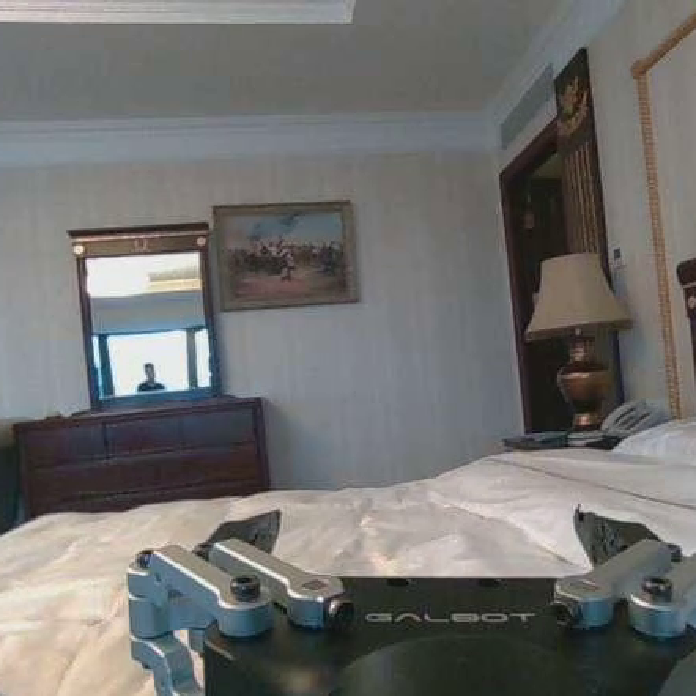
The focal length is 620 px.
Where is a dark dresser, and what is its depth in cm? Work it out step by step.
Pixel: (139, 455)
Opposite edges: (19, 471), (265, 444)
Apparent size = sqrt((265 - 19)^2 + (471 - 444)^2) = 247 px
Real size ≈ 114.0 cm
Distance from the camera = focal length * real size / apparent size = 620 * 114.0 / 247 = 286.2 cm
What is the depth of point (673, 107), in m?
2.150
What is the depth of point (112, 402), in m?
3.355
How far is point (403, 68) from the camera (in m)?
3.171
